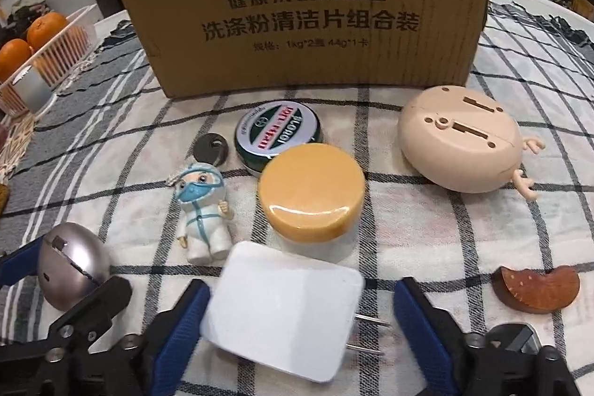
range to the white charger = 96 millimetres.
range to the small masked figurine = 129 millimetres.
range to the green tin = 147 millimetres.
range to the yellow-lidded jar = 102 millimetres.
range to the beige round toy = 115 millimetres.
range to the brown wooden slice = 98 millimetres.
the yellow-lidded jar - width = 39 millimetres.
